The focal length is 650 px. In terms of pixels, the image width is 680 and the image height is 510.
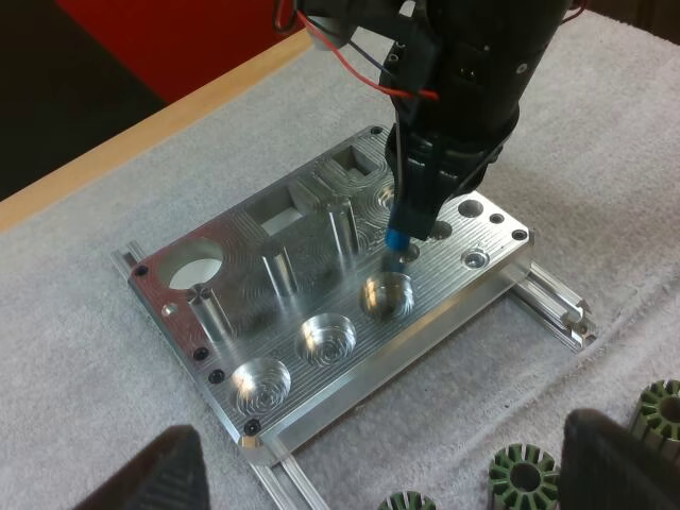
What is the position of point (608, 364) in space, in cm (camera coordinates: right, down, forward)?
(17.0, 6.5, 43.4)

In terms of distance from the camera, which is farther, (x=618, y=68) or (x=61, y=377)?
(x=618, y=68)

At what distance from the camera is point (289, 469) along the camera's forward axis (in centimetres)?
39.4

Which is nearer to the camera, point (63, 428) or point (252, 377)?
point (252, 377)

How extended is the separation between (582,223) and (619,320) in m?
0.09

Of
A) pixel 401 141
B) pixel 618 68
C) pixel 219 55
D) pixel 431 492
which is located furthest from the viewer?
pixel 219 55

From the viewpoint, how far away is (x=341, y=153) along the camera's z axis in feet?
1.71

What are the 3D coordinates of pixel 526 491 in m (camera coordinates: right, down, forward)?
(0.094, 0.123, 0.355)

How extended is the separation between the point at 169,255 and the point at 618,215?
34.8 centimetres

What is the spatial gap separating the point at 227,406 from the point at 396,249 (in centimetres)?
14.9

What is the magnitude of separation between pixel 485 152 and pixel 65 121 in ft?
2.63

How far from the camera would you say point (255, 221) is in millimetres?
492

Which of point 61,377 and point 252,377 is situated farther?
point 61,377

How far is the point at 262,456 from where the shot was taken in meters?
0.39

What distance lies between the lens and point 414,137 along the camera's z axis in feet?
1.05

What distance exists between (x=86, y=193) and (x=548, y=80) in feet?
1.49

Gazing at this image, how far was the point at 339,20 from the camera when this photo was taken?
30.7cm

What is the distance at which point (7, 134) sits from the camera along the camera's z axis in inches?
35.44

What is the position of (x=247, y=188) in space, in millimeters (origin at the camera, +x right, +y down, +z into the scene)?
(-97, -71, 591)

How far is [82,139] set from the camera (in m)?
0.98

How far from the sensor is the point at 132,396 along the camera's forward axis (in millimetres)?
468

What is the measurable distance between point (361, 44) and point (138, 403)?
452 mm

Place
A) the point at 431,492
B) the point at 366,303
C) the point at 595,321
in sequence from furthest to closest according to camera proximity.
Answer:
the point at 595,321
the point at 366,303
the point at 431,492
